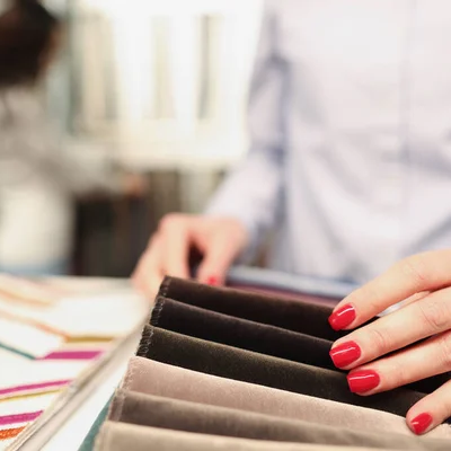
hey which is further back, the velvet fabric sample at pixel (258, 398) or the dark brown fabric swatch at pixel (257, 325)
dark brown fabric swatch
